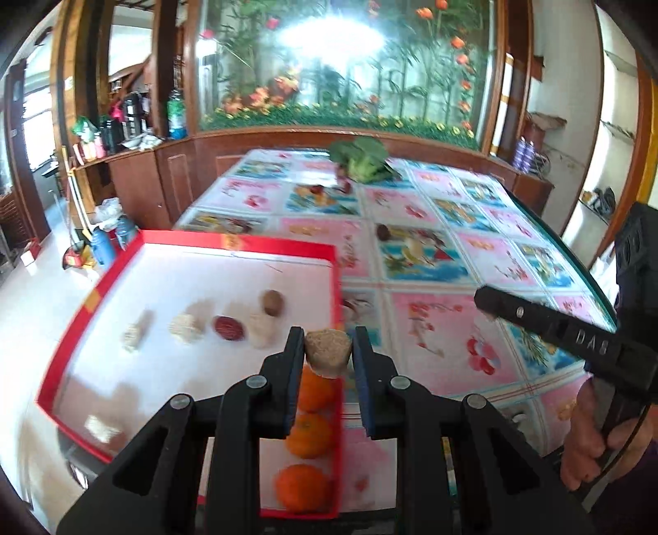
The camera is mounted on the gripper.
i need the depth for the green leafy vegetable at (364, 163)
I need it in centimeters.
Estimated at 49.7 cm.
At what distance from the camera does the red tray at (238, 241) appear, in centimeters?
The red tray at (238, 241) sits about 28.2 cm away.
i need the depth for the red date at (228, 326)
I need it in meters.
Its depth is about 0.198 m.
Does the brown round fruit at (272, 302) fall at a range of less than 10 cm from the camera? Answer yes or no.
No
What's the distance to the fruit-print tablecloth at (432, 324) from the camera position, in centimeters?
24.1 cm from the camera.
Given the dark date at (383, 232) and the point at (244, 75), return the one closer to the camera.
The dark date at (383, 232), I think.
